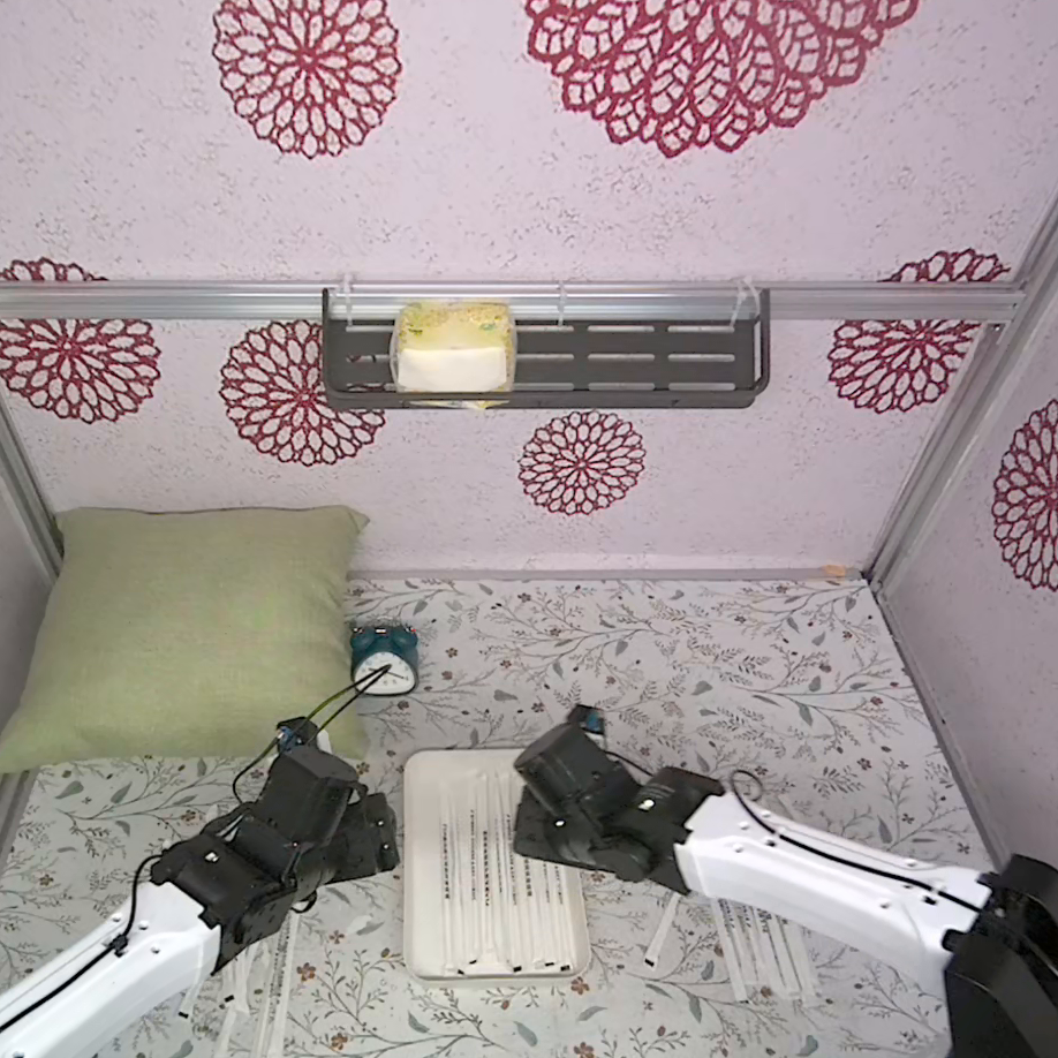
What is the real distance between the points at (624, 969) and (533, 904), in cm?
11.2
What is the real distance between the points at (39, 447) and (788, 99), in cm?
93.5
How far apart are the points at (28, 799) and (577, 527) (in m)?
0.81
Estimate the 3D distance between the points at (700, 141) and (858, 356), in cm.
34.9
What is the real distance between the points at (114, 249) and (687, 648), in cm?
83.9
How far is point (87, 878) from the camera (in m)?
0.95
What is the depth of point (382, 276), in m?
0.94
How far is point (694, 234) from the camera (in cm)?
92.0
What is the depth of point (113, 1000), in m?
0.50
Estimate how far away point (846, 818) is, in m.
0.99
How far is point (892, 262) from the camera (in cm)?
95.0
